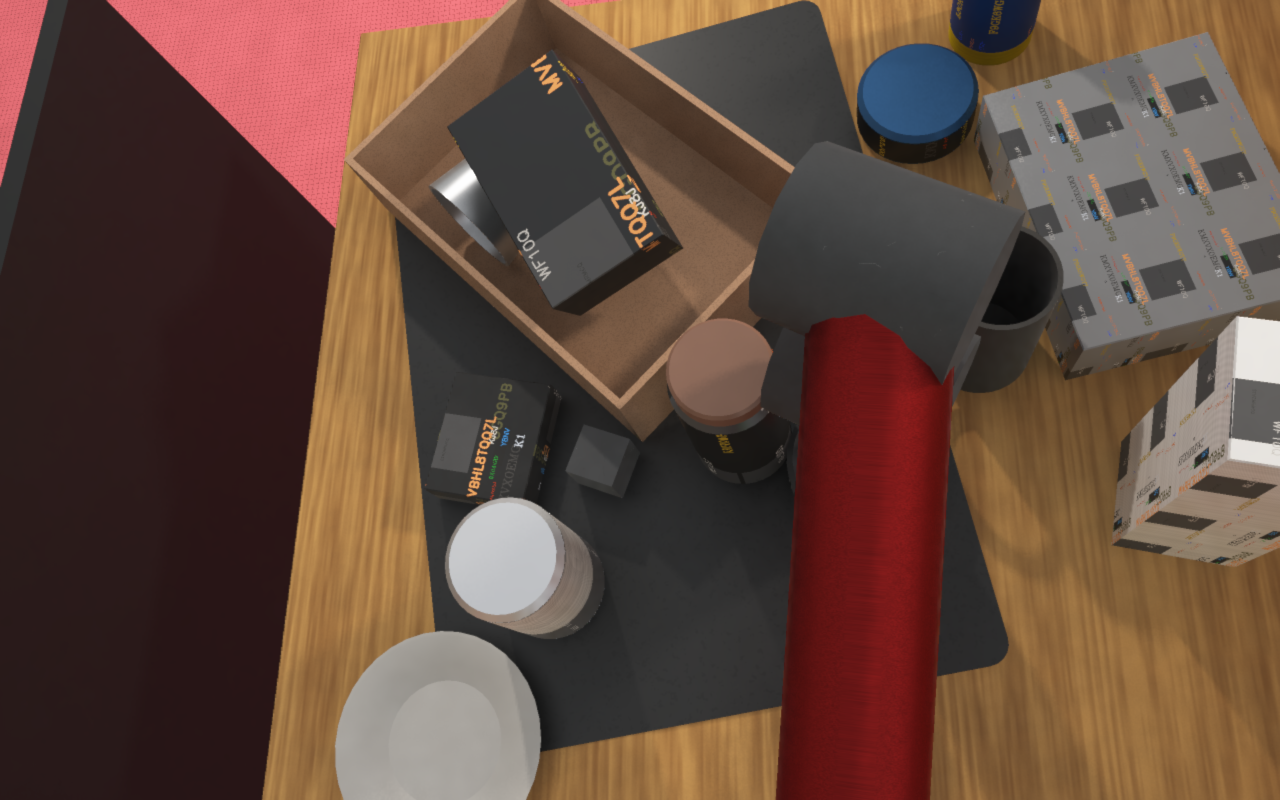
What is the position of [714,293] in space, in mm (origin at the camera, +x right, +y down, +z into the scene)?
(55, -78, 724)

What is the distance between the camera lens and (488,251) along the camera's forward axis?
77.0 cm

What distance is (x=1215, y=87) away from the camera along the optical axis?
0.644 m

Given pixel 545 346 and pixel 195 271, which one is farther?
pixel 195 271

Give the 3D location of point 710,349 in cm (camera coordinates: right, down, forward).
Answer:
(4.0, -2.9, 55.9)

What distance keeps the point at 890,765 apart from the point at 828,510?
0.307ft

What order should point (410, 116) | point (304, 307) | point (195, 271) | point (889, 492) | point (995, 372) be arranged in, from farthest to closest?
point (304, 307), point (195, 271), point (410, 116), point (995, 372), point (889, 492)

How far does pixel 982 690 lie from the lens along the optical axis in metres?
0.608

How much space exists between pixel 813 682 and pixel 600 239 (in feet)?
1.150

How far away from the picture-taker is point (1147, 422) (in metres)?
0.579

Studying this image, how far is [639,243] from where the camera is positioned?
24.69 inches

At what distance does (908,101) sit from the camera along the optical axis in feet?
2.325

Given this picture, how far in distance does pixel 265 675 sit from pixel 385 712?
44.7cm

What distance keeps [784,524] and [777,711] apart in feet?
0.394

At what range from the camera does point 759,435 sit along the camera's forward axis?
58.2 cm

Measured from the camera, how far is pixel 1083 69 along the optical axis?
2.187 ft

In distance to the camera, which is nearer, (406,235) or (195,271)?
(406,235)
